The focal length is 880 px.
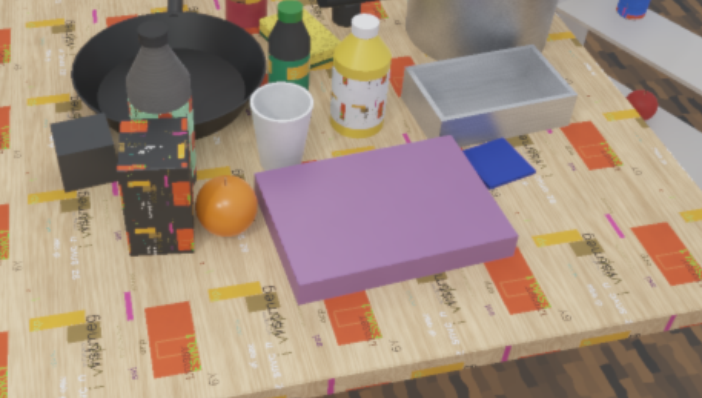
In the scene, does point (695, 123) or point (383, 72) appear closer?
point (383, 72)

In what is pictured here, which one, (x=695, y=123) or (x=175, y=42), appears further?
(x=695, y=123)

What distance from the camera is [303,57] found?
1.01 metres

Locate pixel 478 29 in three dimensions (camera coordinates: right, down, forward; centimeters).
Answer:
(16.0, -21.4, 111.7)

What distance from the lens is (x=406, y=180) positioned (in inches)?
37.76

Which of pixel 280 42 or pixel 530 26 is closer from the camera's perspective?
pixel 280 42

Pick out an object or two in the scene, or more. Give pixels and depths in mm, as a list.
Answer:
- cup (281,134): 944 mm
- pan (197,43): 1150 mm

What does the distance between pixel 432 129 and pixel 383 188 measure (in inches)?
5.15

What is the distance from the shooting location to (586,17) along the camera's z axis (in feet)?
6.81

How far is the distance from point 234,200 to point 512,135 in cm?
37.0

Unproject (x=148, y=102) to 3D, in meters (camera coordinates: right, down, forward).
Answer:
(-0.204, -0.097, 0.864)

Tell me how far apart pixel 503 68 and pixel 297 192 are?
35.8 cm

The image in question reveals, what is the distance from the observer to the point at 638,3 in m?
2.04

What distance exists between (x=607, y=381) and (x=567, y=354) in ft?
0.27

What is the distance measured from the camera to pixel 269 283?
2.907 feet

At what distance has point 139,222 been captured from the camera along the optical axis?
2.828 feet

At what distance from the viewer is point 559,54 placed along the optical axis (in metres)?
1.20

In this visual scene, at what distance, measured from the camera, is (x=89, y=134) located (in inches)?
37.13
